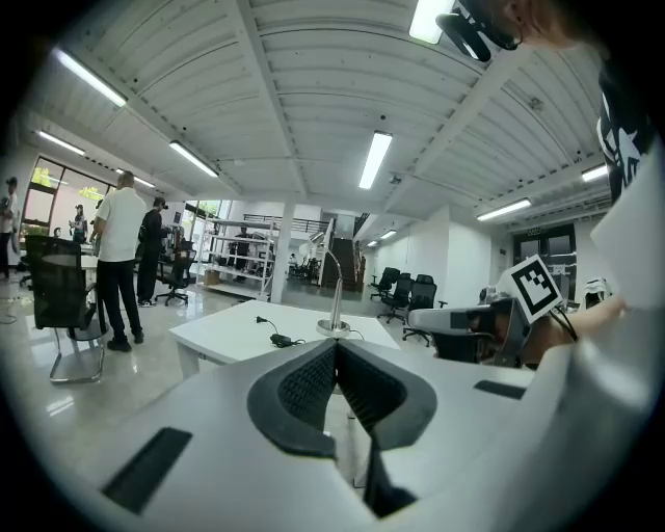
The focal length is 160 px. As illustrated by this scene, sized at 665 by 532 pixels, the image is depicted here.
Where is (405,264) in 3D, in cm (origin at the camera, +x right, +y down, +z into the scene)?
(210.7, -0.3, 436.5)

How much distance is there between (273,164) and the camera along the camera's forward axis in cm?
260.9

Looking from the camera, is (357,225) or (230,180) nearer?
(230,180)

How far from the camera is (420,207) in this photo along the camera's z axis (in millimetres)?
3427

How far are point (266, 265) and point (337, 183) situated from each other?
232.8 cm

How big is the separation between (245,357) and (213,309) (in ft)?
8.824

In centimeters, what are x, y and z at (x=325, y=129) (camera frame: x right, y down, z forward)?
(-10.9, -182.7, 173.0)

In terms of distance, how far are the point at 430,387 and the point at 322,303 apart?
12.970 ft

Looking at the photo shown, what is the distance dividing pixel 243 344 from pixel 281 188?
155.73 inches

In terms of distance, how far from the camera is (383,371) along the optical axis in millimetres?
67

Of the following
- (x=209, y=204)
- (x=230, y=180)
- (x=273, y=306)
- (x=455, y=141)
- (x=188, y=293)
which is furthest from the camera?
(x=209, y=204)

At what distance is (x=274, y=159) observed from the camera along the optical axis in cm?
240.5

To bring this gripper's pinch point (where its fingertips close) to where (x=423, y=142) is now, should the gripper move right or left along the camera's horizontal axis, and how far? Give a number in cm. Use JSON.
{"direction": "right", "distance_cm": 120.5}

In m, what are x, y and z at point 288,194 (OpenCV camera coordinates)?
(-1.151, -1.770, 3.702)

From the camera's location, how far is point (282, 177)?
3057 millimetres

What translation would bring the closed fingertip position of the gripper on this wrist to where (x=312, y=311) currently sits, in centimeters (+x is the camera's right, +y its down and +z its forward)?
(-13.7, 22.5, 79.9)

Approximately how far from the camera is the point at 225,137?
5.879 ft

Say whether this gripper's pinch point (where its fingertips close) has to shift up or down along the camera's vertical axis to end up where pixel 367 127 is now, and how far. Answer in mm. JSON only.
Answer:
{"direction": "up", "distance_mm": 1810}

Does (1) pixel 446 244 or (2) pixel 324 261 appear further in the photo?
(2) pixel 324 261

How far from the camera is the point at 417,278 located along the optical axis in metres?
2.729

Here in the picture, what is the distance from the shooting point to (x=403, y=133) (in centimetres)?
157.6

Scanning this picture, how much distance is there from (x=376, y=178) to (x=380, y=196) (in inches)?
30.17

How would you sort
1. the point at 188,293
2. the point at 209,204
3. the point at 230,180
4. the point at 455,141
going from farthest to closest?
the point at 209,204 > the point at 230,180 > the point at 188,293 > the point at 455,141

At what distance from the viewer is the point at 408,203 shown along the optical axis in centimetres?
337.5

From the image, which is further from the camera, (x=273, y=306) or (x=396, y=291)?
(x=396, y=291)

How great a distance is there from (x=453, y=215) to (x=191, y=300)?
5.590m

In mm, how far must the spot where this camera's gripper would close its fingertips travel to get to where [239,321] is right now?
639
